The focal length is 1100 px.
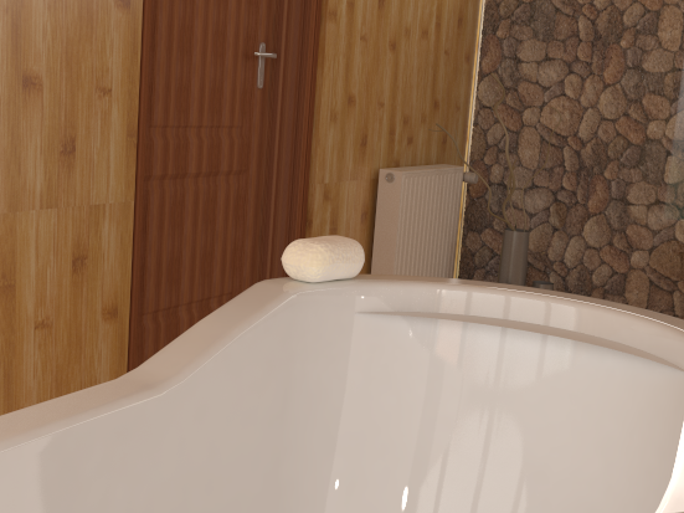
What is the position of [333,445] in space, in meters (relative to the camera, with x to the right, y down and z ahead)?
(-0.01, 0.34, 1.97)

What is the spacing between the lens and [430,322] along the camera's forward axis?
2.01m

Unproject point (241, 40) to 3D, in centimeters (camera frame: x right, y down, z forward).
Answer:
(-33, -72, 376)

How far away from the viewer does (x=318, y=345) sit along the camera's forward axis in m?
1.93

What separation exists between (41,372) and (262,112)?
4.60 ft

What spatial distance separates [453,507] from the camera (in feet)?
6.55

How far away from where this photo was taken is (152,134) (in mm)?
3414

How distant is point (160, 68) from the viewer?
3.40m

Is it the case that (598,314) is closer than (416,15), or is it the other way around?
(598,314)

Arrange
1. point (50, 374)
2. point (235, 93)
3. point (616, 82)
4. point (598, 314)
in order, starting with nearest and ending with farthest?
point (598, 314), point (50, 374), point (235, 93), point (616, 82)

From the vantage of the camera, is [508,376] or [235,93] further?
[235,93]

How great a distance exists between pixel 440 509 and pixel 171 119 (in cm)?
186

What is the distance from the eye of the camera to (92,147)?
294 cm

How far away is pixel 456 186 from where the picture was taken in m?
4.92

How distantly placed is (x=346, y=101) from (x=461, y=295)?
2.24 m

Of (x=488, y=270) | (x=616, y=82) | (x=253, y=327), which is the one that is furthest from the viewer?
(x=488, y=270)

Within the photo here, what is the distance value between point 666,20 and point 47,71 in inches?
119

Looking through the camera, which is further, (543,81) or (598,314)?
(543,81)

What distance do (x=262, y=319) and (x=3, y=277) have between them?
1.15 m

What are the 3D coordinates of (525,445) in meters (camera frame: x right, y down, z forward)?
(0.33, 0.34, 1.98)

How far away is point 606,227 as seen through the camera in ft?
16.5

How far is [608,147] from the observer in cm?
499

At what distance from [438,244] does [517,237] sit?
1.14ft
